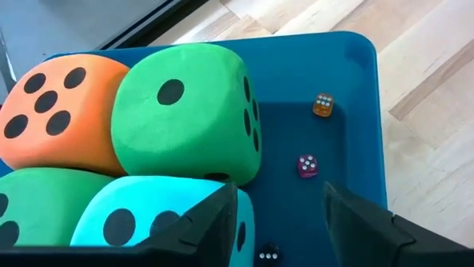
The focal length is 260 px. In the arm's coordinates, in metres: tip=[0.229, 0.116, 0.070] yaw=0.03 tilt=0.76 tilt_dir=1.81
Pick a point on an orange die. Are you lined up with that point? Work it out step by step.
Orange die: at (56, 113)
Spot straight below the gripper: (295, 216)
Gap right in the image ≈ -0.135 m
Gap up in the image ≈ 0.054 m
Image right, in the arm's axes = (cos(yaw), sin(yaw)) = (cos(0.03), sin(0.03)) = (1.000, 0.030)
Image up, in the arm's axes = (-sin(yaw), cos(yaw)) = (-0.030, 1.000)
Move = gap right * image right + gap up * image up = -0.135 * (1.000, 0.030) + 0.054 * (-0.030, 1.000) = (-0.137, 0.050) m
Target = tip + move = (0.229, 0.116) + (-0.137, 0.050) = (0.092, 0.166) m
Length of the move = sqrt((-0.137)^2 + 0.050^2) = 0.146 m
Lined up (within 0.02 m)? 0.146 >= 0.02, so no
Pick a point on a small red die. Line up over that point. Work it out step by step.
Small red die: at (306, 162)
Spot straight below the gripper: (295, 216)
Gap right in the image ≈ 0.011 m
Gap up in the image ≈ 0.040 m
Image right, in the arm's axes = (cos(yaw), sin(yaw)) = (cos(0.03), sin(0.03)) = (1.000, 0.030)
Image up, in the arm's axes = (-sin(yaw), cos(yaw)) = (-0.030, 1.000)
Move = gap right * image right + gap up * image up = 0.011 * (1.000, 0.030) + 0.040 * (-0.030, 1.000) = (0.010, 0.040) m
Target = tip + move = (0.229, 0.116) + (0.010, 0.040) = (0.239, 0.156) m
Length of the move = sqrt(0.010^2 + 0.040^2) = 0.041 m
Lined up before moving (within 0.02 m)? 0.041 >= 0.02, so no
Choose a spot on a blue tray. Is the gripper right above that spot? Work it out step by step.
Blue tray: at (304, 65)
Spot straight below the gripper: (295, 216)
Gap right in the image ≈ 0.015 m
Gap up in the image ≈ 0.099 m
Image right, in the arm's axes = (cos(yaw), sin(yaw)) = (cos(0.03), sin(0.03)) = (1.000, 0.030)
Image up, in the arm's axes = (-sin(yaw), cos(yaw)) = (-0.030, 1.000)
Move = gap right * image right + gap up * image up = 0.015 * (1.000, 0.030) + 0.099 * (-0.030, 1.000) = (0.012, 0.099) m
Target = tip + move = (0.229, 0.116) + (0.012, 0.099) = (0.241, 0.215) m
Length of the move = sqrt(0.012^2 + 0.099^2) = 0.100 m
Lined up (within 0.02 m)? 0.100 >= 0.02, so no
